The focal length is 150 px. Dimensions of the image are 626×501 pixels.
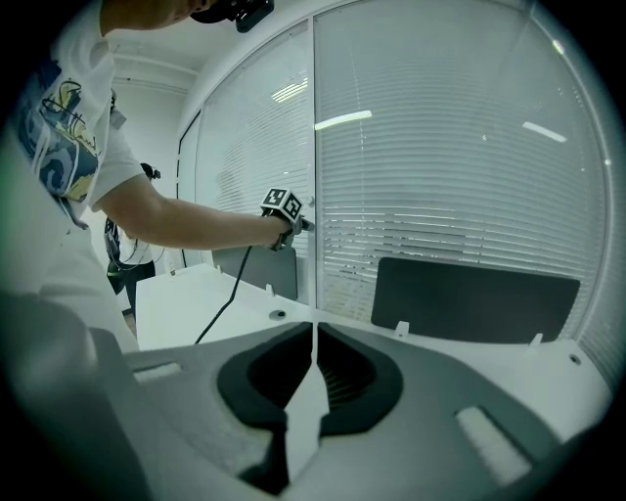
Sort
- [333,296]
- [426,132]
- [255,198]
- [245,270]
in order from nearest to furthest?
1. [426,132]
2. [333,296]
3. [255,198]
4. [245,270]

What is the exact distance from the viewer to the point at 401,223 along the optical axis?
389 mm

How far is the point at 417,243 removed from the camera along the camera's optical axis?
0.375 metres

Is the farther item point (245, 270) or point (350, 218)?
point (245, 270)

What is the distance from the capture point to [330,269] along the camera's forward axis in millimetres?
530

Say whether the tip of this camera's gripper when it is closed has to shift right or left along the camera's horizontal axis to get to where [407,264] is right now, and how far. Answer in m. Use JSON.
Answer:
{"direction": "right", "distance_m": 0.262}

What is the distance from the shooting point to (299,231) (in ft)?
1.341

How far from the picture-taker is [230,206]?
0.800m

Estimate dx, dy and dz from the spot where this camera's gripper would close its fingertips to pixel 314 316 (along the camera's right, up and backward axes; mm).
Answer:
(7, -197, -416)

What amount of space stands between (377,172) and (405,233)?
0.654ft

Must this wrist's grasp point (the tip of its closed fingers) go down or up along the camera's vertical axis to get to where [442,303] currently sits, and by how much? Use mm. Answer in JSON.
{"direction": "down", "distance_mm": 99}

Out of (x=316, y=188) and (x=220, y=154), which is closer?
(x=316, y=188)

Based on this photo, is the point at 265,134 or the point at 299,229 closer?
the point at 299,229

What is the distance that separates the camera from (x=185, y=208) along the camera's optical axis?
0.206m

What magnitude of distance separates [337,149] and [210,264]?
1239mm

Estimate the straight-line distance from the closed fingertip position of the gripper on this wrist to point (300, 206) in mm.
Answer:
321

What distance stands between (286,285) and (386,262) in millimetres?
414

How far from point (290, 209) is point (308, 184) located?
0.205 meters

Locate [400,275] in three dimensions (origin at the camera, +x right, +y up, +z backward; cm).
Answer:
(24.3, -7.4, -38.0)

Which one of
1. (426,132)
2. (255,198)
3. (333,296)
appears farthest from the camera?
(255,198)

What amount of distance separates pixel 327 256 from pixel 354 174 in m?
0.293

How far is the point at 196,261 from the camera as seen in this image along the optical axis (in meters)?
1.408

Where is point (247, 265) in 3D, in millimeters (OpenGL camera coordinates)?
(-353, -87, -745)

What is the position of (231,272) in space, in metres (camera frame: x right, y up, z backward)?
(-0.526, -0.147, -0.862)

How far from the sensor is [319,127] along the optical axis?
0.452 meters

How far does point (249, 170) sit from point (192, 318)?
0.722m

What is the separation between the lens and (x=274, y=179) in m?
0.595
